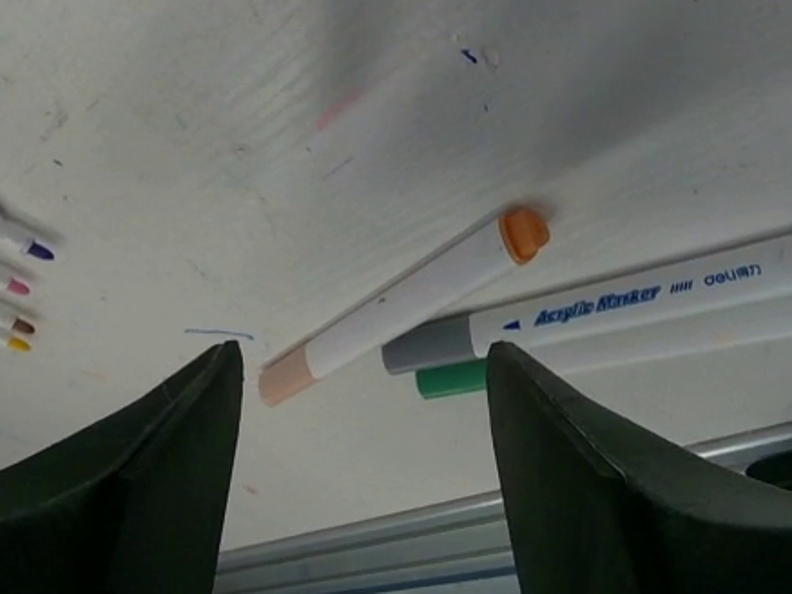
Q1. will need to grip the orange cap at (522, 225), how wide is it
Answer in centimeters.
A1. It measures about 1.1 centimeters.

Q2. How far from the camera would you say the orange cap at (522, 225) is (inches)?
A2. Depth: 6.7 inches.

